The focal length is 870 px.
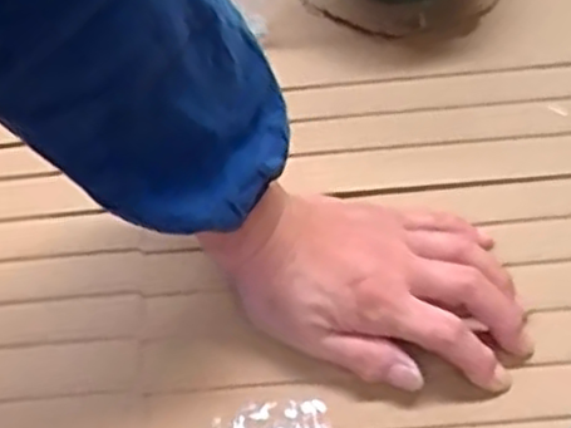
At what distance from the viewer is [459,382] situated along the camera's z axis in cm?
44.8

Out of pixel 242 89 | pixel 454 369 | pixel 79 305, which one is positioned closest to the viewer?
pixel 242 89

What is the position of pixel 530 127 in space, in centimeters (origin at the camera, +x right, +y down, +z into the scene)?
(15.0, -5.4, 53.6)

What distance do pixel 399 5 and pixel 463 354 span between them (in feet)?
0.791

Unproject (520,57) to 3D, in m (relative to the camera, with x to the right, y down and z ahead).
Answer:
(0.155, -0.104, 0.572)

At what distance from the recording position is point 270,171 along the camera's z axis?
1.347ft

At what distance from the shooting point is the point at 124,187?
379 millimetres

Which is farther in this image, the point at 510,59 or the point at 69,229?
the point at 510,59

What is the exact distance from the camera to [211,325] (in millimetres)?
474

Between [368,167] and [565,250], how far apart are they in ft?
0.398

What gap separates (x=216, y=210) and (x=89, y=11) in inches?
4.58

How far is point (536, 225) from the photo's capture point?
0.502 meters

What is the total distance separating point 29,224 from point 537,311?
29.5 cm

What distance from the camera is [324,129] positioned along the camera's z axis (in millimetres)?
541

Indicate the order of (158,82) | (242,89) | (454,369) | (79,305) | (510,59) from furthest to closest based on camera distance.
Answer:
(510,59) → (79,305) → (454,369) → (242,89) → (158,82)

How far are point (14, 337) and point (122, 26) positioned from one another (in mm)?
226

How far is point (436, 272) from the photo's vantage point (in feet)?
1.452

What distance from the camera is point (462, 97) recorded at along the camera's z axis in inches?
21.52

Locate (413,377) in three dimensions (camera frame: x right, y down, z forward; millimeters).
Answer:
(62, 79, 436)

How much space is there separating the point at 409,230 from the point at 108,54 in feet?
0.658

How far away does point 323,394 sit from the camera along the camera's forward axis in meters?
0.452

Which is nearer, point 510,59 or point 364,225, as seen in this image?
point 364,225
